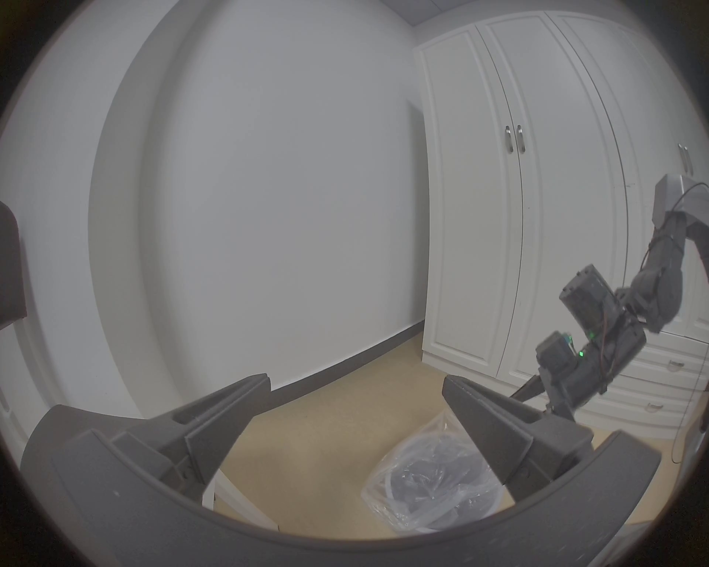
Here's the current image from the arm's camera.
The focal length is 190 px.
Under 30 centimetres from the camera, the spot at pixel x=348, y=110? no
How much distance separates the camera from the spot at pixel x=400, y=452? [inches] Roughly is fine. 12 inches
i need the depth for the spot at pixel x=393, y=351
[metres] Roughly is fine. 1.12 metres
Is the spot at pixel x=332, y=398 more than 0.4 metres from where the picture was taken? yes
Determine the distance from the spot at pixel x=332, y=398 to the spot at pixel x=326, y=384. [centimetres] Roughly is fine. 10 centimetres
